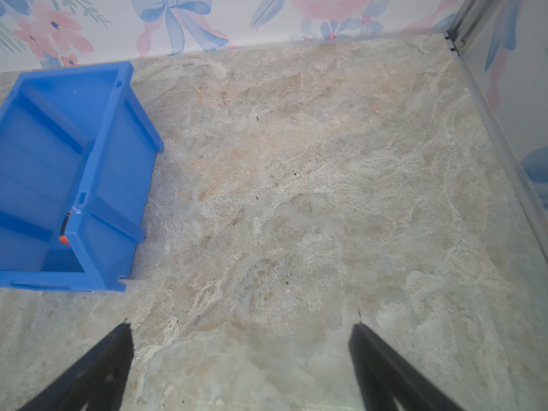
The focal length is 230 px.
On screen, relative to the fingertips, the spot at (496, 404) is lower.
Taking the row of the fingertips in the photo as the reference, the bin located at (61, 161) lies above it.
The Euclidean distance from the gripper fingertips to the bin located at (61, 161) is 0.38 m.
